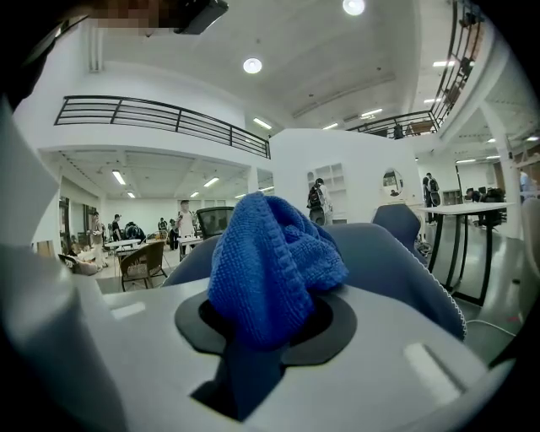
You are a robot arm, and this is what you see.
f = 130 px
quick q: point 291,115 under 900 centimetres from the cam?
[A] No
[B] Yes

[B] Yes

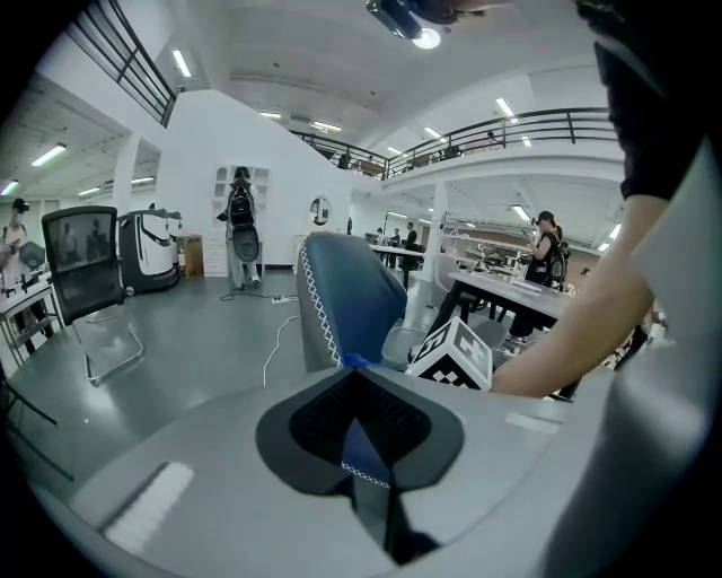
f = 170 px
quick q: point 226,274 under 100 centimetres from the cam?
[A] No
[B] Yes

[A] No

